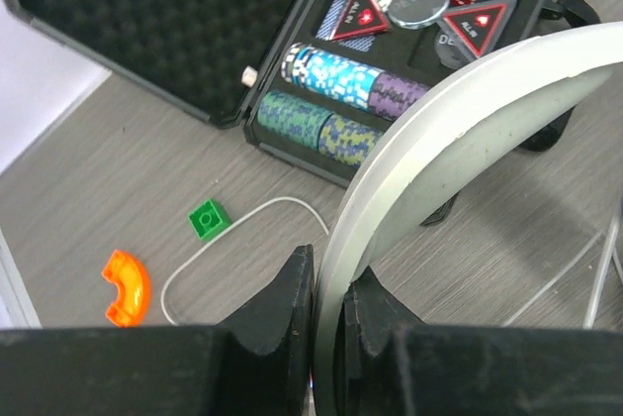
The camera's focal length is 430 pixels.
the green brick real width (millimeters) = 39
